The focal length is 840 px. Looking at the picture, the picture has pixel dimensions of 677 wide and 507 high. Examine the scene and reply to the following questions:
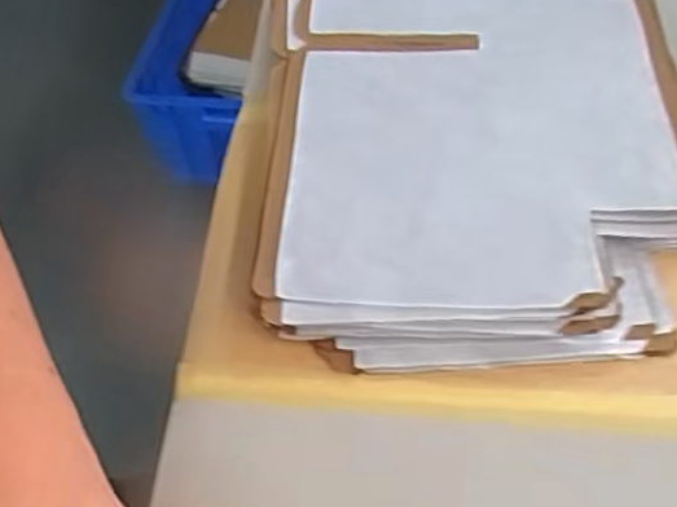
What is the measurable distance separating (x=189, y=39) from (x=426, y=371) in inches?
46.26

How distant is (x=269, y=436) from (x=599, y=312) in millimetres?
142

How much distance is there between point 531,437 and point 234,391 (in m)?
0.120

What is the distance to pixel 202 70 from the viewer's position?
1.366m

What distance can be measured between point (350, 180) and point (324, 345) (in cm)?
8.4

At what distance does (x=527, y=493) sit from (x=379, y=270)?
106 millimetres

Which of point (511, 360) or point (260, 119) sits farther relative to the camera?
point (260, 119)

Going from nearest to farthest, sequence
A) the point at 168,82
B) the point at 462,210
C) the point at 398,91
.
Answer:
the point at 462,210 < the point at 398,91 < the point at 168,82

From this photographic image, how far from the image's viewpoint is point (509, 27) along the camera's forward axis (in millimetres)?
458

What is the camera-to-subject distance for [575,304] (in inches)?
13.49

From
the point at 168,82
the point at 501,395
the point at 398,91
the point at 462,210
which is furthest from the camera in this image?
the point at 168,82

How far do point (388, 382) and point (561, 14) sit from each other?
23.2cm

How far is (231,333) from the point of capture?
0.370m

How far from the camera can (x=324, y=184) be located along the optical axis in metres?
0.395

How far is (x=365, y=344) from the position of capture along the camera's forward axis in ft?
1.159

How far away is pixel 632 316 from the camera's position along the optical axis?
357 millimetres

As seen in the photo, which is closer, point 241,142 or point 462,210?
point 462,210

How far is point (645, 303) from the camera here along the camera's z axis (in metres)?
0.364

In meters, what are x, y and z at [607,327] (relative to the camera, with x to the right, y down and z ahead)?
(0.110, 0.030, 0.350)

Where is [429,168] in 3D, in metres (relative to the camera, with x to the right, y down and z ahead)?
(0.043, -0.040, 0.398)

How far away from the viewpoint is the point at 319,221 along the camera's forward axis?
0.379m

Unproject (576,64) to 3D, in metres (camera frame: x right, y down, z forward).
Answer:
(0.121, -0.097, 0.429)
